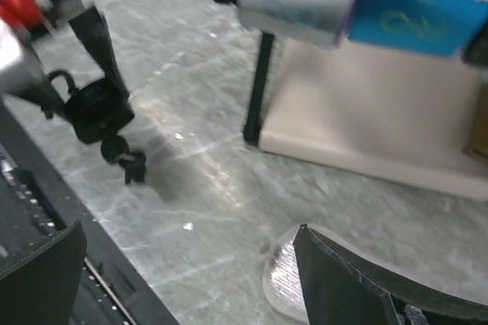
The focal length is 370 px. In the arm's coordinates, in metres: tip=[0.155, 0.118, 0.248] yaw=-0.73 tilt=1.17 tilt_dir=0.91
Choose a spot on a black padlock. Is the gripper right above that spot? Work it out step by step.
Black padlock: at (98, 110)
Where the gripper would land: (236, 275)
Gap right in the picture: about -0.114 m
Gap up in the picture: about 0.141 m
Picture right, in the arm's axes = (cos(yaw), sin(yaw)) = (cos(-0.73), sin(-0.73)) = (0.745, -0.667)
Picture up, in the arm's axes = (-sin(yaw), cos(yaw)) = (0.667, 0.745)
Move = gap right * picture right + gap up * picture up = -0.114 * (0.745, -0.667) + 0.141 * (0.667, 0.745) = (0.009, 0.181) m
New position = tip + move = (0.155, 0.118) + (0.009, 0.181) = (0.164, 0.299) m
Length of the move = sqrt(0.009^2 + 0.181^2) = 0.181 m
Lined up (within 0.02 m)? 0.181 >= 0.02, so no
